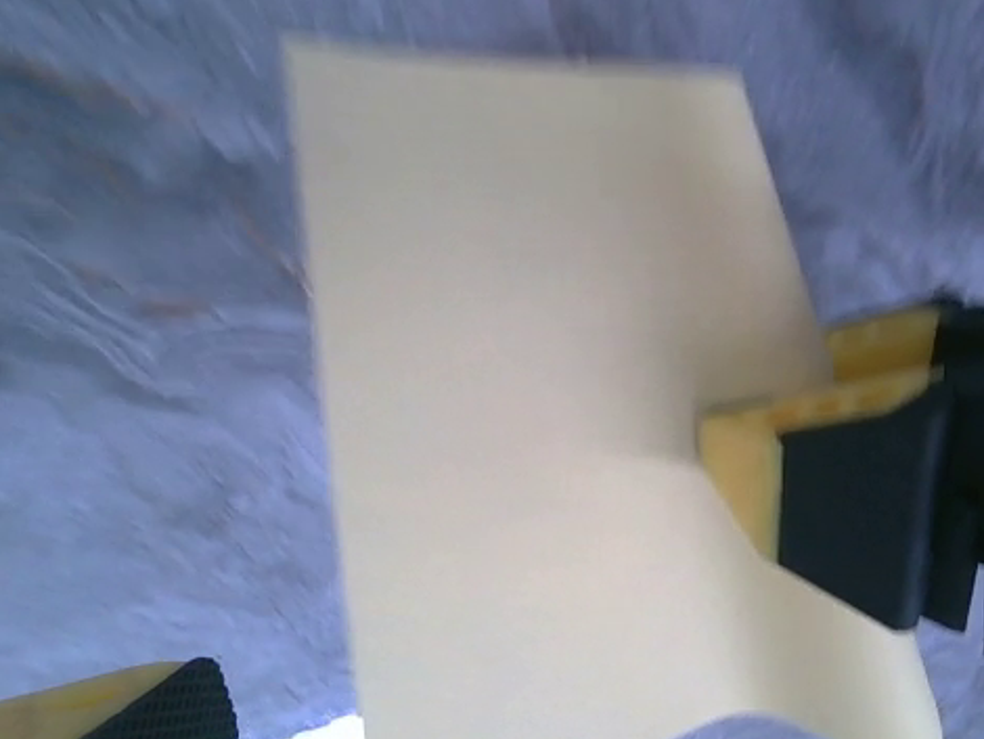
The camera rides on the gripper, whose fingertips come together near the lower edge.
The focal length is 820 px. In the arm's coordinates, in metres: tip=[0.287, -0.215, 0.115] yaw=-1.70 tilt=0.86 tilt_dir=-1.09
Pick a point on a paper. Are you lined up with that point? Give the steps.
Paper: pixel (537, 398)
Spot straight below the gripper: (282, 572)
Gap right in the picture ≈ 0.063 m
Gap up in the picture ≈ 0.036 m
Picture right, in the arm's axes = (cos(yaw), sin(yaw)) = (cos(-1.70), sin(-1.70)) = (-0.129, -0.992)
Picture up, in the arm's axes = (-sin(yaw), cos(yaw)) = (0.992, -0.129)
Move = gap right × picture right + gap up × picture up = 0.063 × (-0.129, -0.992) + 0.036 × (0.992, -0.129) = (0.028, -0.067) m
Goal = tip + move = (0.287, -0.215) + (0.028, -0.067) = (0.315, -0.282) m
Length of the move = √(0.028² + (-0.067)²) = 0.073 m
Lined up (within 0.02 m)? 0.073 ≥ 0.02, so no
